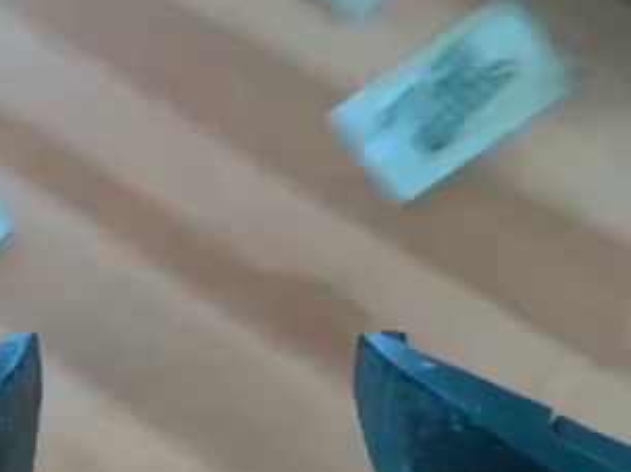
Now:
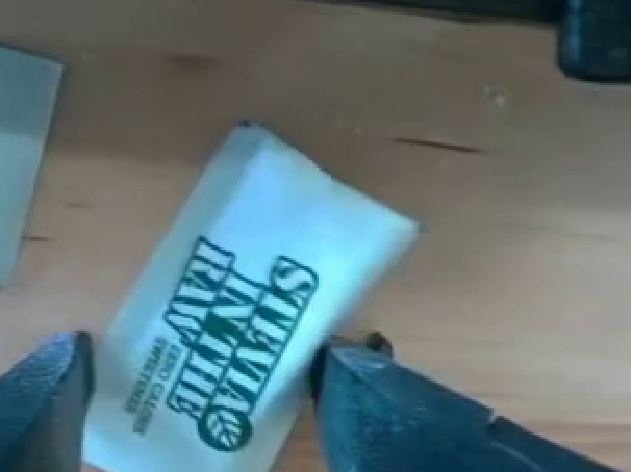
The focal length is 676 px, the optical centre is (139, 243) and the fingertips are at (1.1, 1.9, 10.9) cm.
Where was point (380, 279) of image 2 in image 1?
[535, 114]
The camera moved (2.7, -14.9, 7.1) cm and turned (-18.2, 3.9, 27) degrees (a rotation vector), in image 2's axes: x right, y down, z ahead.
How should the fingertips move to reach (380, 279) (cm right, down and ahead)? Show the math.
Match in image 1: (535, 114)
Lens distortion: small
Without the rotation = (535, 114) rotated by (18.2, -3.9, -27) degrees = (369, -303)
Disparity in y = -303 - 279 = -582 px
Pixels from centre = -303 - 243 = -546 px
Depth = (focal length × move down - pixels from centre × move ahead) / disparity = (676 × (-14.9) - (-546) × 7.1) / (-582) = (-10072.4 - (-3876.6)) / (-582) = -6195.8 / (-582) = 10.6 cm
Right of the camera = (x - centre x) × depth / focal length = (380 - 139) × 10.6 / 676 = 3.8 cm
Down from the camera = (y - centre y) × depth / focal length = (279 - 243) × 10.6 / 676 = 0.6 cm
Offset = (right, down, depth) - fingertips = (3.8, 0.6, 10.6) - (1.1, 1.9, 10.9) = (2.7, -1.3, -0.3) cm
Between the fingers? maybe
